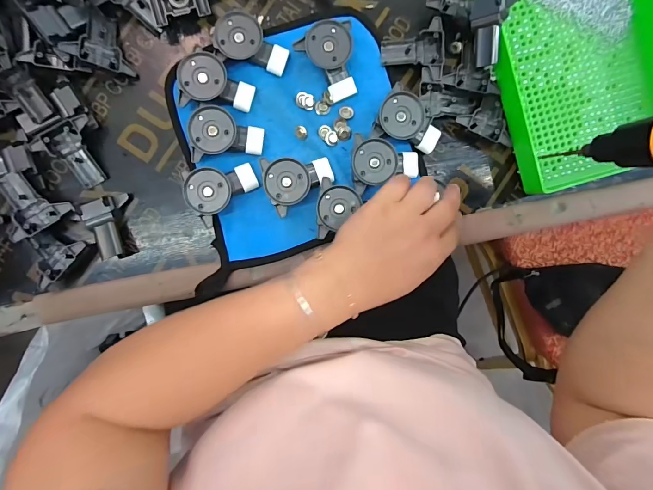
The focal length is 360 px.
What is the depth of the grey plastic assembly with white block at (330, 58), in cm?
34.0
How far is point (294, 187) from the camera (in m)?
0.33
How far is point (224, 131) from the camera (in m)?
0.33
